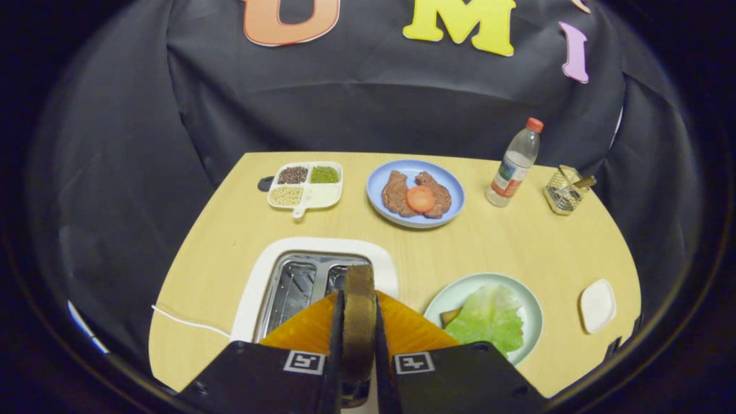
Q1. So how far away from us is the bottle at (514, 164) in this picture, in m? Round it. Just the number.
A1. 0.38

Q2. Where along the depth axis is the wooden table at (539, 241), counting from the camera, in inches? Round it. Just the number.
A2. 15

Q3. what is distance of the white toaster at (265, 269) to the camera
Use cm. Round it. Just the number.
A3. 17

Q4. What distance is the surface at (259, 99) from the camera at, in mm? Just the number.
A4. 546

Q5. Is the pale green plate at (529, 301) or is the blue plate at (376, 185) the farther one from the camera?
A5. blue plate

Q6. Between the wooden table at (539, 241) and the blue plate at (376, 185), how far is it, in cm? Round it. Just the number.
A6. 40

